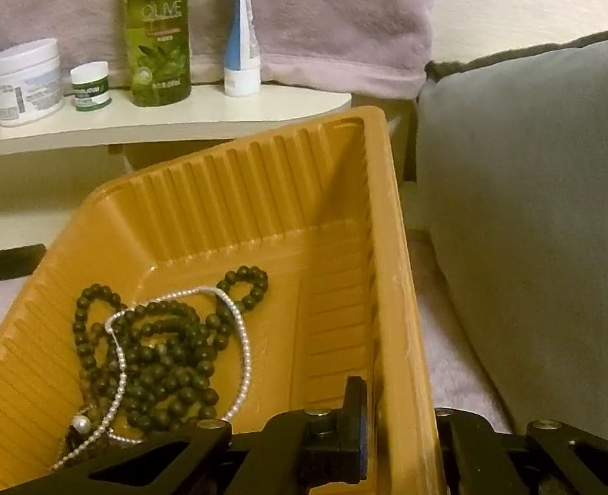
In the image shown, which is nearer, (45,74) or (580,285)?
(580,285)

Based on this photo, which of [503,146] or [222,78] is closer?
[503,146]

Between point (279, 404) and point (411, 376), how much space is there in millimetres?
111

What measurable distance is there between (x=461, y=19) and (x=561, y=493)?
416 millimetres

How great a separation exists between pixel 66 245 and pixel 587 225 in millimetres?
281

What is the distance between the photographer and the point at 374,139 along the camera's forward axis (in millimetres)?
247

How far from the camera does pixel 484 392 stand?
246 millimetres

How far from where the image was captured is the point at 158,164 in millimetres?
326

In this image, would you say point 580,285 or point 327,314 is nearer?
point 580,285

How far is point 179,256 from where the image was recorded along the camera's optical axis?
0.340m

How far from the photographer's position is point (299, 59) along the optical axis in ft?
1.201

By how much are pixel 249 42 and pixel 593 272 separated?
10.57 inches

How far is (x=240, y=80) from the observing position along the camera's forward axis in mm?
349

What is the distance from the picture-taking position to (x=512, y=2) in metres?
0.374

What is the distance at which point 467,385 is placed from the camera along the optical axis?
0.251 metres

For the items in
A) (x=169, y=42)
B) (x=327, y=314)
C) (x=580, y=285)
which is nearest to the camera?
(x=580, y=285)

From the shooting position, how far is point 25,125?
339mm

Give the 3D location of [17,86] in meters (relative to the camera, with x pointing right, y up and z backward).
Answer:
(-0.222, 0.122, -0.321)

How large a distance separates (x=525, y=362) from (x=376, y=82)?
0.241 metres

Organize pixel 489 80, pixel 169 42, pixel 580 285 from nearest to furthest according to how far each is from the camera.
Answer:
1. pixel 580 285
2. pixel 489 80
3. pixel 169 42

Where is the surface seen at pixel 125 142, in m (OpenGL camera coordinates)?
(-0.125, 0.072, -0.326)

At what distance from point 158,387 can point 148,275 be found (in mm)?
128

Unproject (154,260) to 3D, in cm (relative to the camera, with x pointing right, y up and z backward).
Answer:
(-10.6, -0.9, -34.2)
